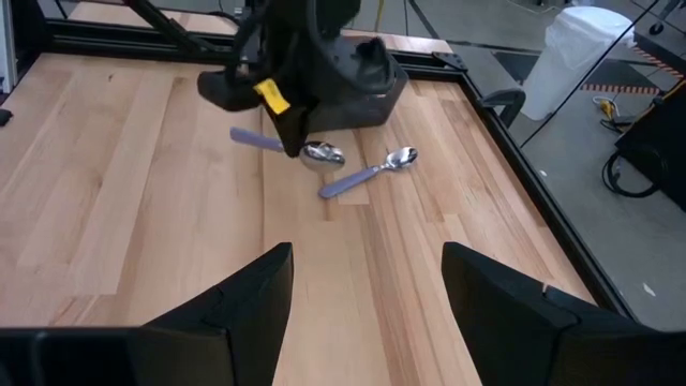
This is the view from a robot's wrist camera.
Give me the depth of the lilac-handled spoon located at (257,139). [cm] Looks like 49.7 cm.
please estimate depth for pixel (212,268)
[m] Pixel (212,268) sits about 0.361 m away.
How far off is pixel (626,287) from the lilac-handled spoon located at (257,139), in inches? Looks like 72.4 in.
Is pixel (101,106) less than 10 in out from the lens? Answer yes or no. No
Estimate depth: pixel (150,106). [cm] Roughly 50.3 cm.
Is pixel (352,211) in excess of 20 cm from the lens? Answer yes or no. Yes
